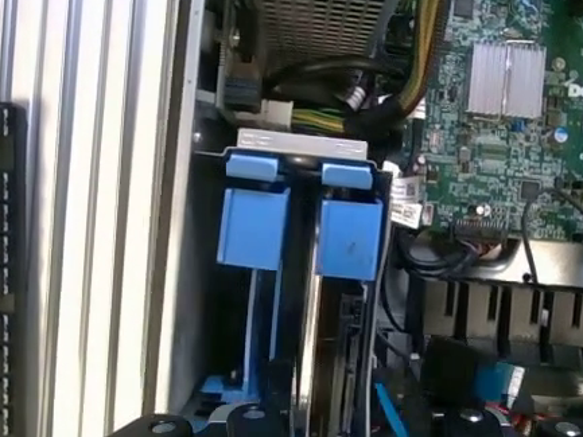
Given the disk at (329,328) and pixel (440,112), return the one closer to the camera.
disk at (329,328)
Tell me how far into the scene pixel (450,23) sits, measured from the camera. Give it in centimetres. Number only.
31.5
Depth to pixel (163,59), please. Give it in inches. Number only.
13.4
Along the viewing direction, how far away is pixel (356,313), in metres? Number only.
0.188
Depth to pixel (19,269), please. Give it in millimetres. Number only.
335
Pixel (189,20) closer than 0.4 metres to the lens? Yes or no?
Yes
